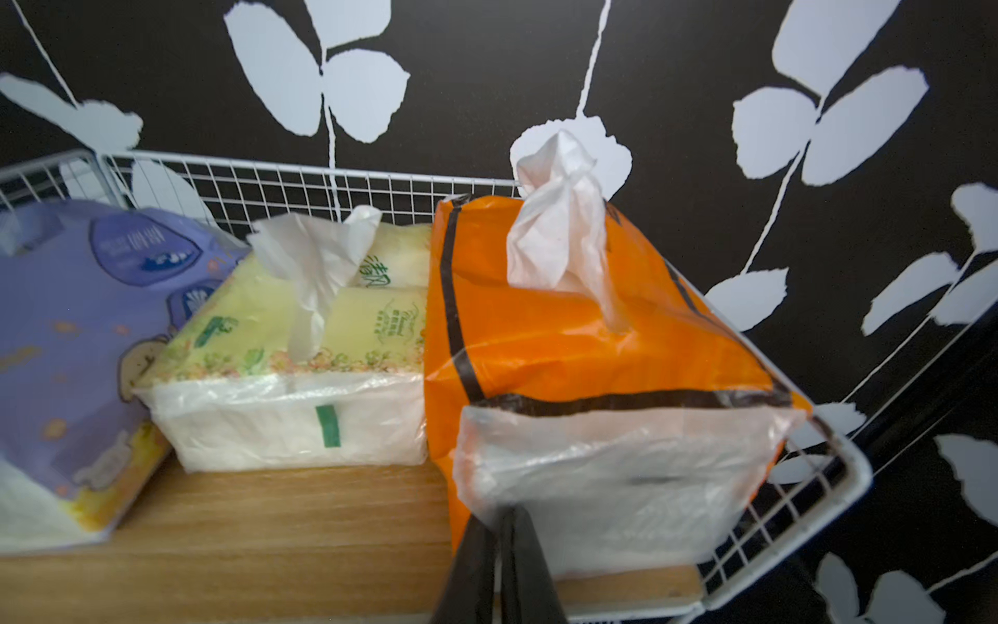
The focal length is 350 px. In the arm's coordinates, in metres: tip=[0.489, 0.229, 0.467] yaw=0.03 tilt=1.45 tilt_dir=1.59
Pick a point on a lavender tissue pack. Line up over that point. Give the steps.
Lavender tissue pack: pixel (109, 274)
Where the gripper would land: (496, 520)
Offset right in the image ≈ -0.151 m
Offset up in the image ≈ 0.070 m
Image right, in the arm's axes = (cos(yaw), sin(yaw)) = (cos(0.03), sin(0.03)) = (1.000, 0.030)
Image up, in the arm's axes = (-sin(yaw), cos(yaw)) = (-0.030, 1.000)
Move = offset right × image right + offset up × image up = -0.151 × (1.000, 0.030) + 0.070 × (-0.030, 1.000) = (-0.153, 0.065) m
Target = tip + move = (0.489, 0.229) + (-0.153, 0.065) = (0.336, 0.294) m
Distance to move = √((-0.153)² + 0.065²) = 0.166 m
Lined up already (within 0.02 m)? 0.166 ≥ 0.02, so no
